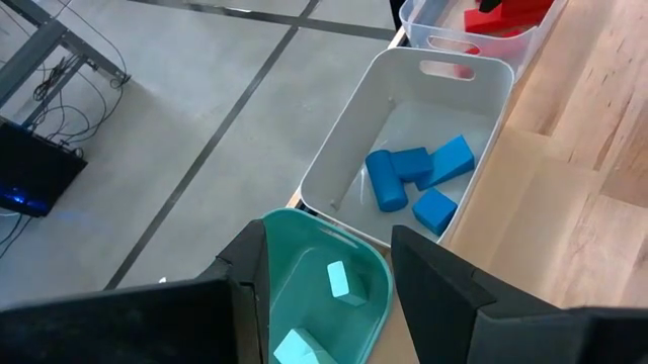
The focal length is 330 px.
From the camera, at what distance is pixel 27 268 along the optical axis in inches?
79.67

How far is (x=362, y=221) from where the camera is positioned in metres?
0.36

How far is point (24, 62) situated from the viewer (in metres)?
2.04

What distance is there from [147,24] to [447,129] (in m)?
3.26

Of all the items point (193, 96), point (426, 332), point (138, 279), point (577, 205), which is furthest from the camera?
point (193, 96)

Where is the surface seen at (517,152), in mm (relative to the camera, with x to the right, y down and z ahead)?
(195, -34, 332)

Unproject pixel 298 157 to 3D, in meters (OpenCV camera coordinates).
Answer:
(-0.134, -0.133, 1.569)

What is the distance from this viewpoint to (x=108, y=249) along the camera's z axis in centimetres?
180.6

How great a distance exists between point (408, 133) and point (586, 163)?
0.17 metres

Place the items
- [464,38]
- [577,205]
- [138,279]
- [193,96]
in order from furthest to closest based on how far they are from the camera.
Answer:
[193,96] → [138,279] → [464,38] → [577,205]

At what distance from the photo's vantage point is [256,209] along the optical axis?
5.006ft

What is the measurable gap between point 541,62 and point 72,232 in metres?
2.48

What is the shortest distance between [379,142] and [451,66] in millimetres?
113

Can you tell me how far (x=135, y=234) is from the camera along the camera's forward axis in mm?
1774

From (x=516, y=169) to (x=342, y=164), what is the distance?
0.576ft

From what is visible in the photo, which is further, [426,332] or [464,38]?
[464,38]

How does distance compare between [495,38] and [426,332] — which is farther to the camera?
[495,38]

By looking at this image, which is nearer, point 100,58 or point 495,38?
point 495,38

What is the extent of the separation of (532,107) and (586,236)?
0.14 meters

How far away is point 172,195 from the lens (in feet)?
5.86

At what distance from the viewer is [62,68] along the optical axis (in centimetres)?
260.2

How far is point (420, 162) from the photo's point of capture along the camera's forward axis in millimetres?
346

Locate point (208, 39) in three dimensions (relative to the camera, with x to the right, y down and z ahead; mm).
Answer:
(-852, -1047, 2350)
